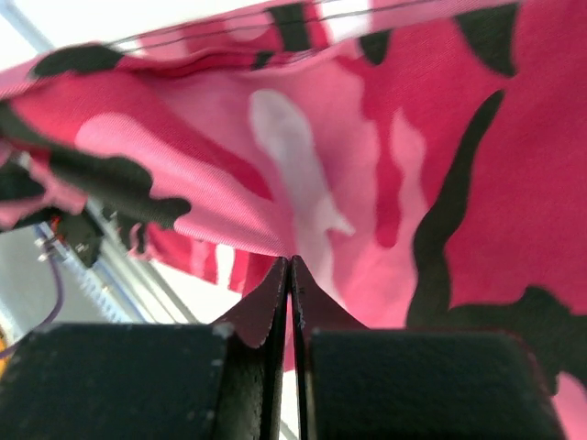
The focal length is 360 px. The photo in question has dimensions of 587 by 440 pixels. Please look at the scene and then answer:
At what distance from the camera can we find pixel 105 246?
38.7 centimetres

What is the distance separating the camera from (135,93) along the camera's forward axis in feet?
0.493

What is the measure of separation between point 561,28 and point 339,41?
89mm

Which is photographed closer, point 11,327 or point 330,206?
point 330,206

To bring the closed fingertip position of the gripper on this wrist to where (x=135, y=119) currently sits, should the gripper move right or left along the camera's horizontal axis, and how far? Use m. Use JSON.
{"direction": "left", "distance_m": 0.061}

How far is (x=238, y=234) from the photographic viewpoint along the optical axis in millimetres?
144

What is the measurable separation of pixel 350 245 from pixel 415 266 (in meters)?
0.037

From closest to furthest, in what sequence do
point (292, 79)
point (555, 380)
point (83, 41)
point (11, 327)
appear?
point (555, 380) < point (292, 79) < point (83, 41) < point (11, 327)

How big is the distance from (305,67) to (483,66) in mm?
82

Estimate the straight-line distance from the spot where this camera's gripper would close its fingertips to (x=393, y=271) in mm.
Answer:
70

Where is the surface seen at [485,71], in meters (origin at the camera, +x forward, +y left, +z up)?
(0.138, -0.074, 0.058)

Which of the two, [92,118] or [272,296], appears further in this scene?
[92,118]

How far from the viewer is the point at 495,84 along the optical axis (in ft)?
0.459

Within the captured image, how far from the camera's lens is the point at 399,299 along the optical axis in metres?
0.191

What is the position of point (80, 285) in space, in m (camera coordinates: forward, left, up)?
(0.454, 0.274, -0.084)

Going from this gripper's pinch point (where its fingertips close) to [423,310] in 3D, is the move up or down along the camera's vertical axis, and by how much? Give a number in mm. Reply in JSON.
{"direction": "down", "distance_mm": 28}

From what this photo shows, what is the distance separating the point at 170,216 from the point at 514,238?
0.468 feet

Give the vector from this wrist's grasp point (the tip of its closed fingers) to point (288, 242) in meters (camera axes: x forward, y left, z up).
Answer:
(0.002, 0.000, 0.008)

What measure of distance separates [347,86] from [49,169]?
0.452 ft

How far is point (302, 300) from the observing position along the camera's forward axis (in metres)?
0.096

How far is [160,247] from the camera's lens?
0.315 metres

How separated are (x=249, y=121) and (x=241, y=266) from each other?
111 millimetres

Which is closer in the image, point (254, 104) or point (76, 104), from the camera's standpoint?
point (76, 104)

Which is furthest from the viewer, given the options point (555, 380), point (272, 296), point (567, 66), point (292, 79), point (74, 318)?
point (74, 318)

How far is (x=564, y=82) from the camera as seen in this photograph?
0.127 m

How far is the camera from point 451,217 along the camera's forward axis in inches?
6.50

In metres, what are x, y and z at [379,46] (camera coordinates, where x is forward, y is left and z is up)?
(0.152, -0.036, 0.074)
